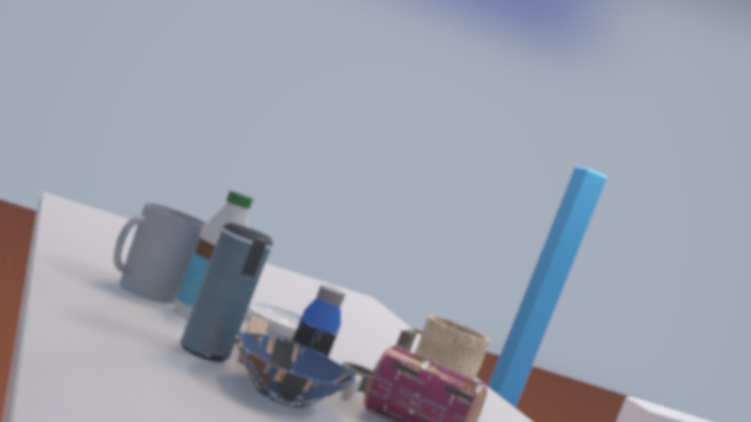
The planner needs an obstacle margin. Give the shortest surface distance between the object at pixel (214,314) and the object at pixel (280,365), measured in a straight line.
About 12 millimeters.
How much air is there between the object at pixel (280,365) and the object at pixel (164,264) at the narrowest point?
About 192 millimeters.
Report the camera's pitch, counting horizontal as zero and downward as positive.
About 2 degrees.
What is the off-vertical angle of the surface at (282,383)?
About 42 degrees.
